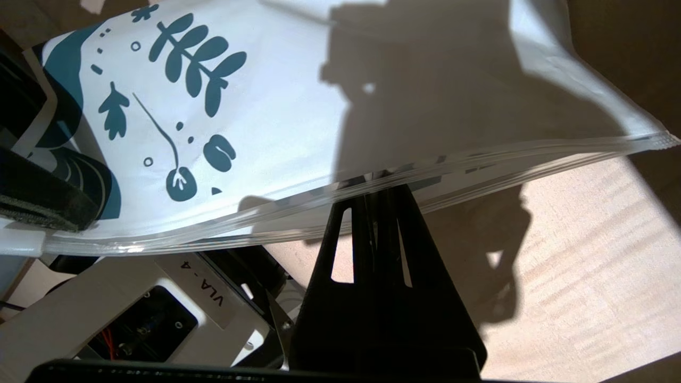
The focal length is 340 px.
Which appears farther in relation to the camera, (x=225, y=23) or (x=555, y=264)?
(x=555, y=264)

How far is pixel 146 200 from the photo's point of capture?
0.12 m

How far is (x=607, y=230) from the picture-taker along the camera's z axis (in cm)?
18.0

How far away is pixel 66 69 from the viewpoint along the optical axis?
4.98 inches

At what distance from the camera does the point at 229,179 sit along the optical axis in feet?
0.35

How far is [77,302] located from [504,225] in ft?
1.02

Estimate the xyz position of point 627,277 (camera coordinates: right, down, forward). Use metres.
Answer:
(0.156, 0.047, 0.186)

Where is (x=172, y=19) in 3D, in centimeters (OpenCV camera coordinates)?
(-6.0, -6.1, 11.9)

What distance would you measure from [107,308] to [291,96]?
0.27 meters

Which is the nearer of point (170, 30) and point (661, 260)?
point (170, 30)

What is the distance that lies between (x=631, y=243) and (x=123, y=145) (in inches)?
9.53

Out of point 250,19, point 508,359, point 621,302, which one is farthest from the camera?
point 508,359

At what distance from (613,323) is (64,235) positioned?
0.27 meters

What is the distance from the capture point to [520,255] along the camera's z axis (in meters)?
0.19

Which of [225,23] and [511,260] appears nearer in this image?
[225,23]

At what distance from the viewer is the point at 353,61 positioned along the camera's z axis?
0.11 meters

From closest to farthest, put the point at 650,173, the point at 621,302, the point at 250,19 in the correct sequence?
the point at 250,19
the point at 650,173
the point at 621,302

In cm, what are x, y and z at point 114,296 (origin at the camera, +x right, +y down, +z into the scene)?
(-19.3, 8.8, 28.6)

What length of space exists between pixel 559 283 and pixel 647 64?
11.8cm

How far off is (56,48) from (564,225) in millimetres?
246

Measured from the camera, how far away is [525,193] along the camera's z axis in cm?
18.2

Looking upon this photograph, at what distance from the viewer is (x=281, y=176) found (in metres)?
0.10

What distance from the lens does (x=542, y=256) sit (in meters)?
0.19
